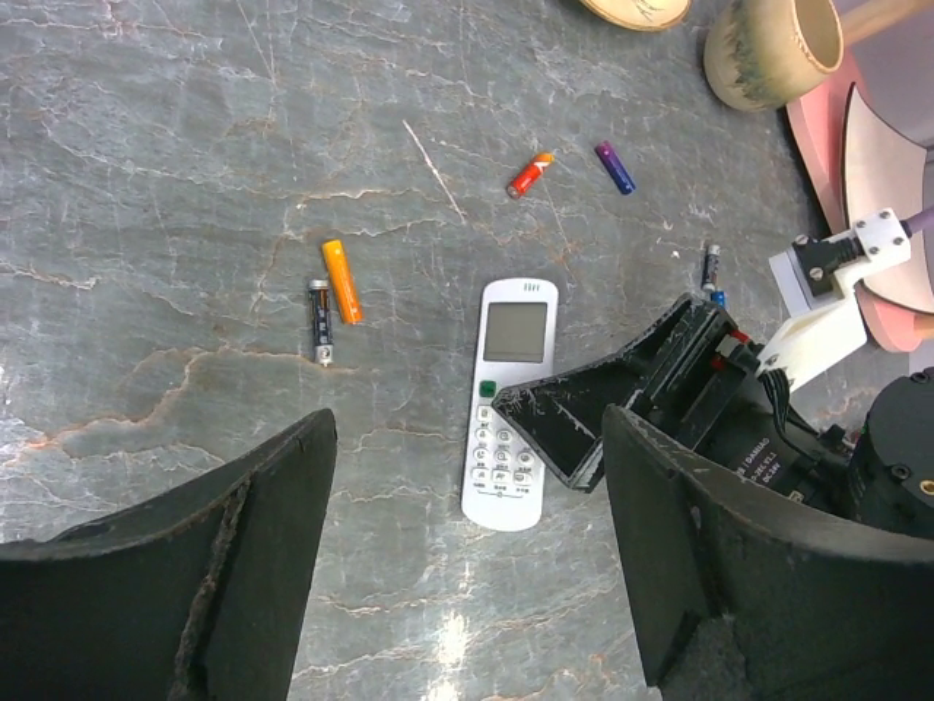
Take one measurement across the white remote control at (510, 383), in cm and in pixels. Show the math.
True size ≈ 14.8 cm
Opposite edges: (499, 530), (519, 277)
Size in the image = √((519 − 499)² + (530 − 277)²) = 254 px
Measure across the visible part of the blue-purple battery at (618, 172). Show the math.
True size ≈ 4.4 cm
Opposite edges: (600, 143), (631, 192)
Size in the image = √((631 − 600)² + (192 − 143)²) = 58 px
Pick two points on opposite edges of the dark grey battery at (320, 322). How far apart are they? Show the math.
True size ≈ 4.3 cm
Opposite edges: (317, 280), (324, 366)
Size in the image = √((324 − 317)² + (366 − 280)²) = 86 px
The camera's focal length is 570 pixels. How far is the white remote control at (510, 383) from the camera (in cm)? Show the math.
Distance = focal length × true size ÷ size in the image = 570 × 14.8 ÷ 254 = 33.2 cm
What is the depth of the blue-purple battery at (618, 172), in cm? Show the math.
Distance = focal length × true size ÷ size in the image = 570 × 4.4 ÷ 58 = 43.2 cm
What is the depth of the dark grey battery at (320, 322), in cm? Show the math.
Distance = focal length × true size ÷ size in the image = 570 × 4.3 ÷ 86 = 28.5 cm
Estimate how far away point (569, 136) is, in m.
0.412
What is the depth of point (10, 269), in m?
0.223
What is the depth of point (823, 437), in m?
0.242
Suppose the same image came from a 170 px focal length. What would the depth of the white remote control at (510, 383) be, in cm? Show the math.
Distance = focal length × true size ÷ size in the image = 170 × 14.8 ÷ 254 = 9.9 cm
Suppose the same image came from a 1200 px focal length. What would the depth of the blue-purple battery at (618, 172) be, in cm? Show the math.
Distance = focal length × true size ÷ size in the image = 1200 × 4.4 ÷ 58 = 91.0 cm
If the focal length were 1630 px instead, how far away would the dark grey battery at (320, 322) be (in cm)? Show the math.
Distance = focal length × true size ÷ size in the image = 1630 × 4.3 ÷ 86 = 81.5 cm
